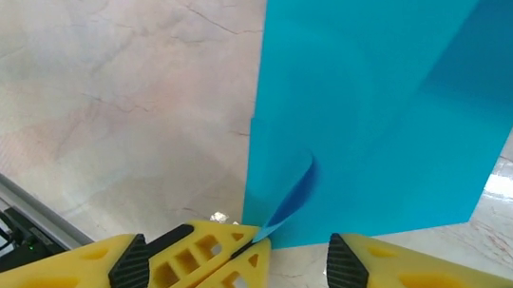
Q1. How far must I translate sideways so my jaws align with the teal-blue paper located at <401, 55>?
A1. 2 in right.

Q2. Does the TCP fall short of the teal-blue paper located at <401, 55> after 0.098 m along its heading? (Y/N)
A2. N.

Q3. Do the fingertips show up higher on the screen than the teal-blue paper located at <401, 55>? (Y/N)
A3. N.

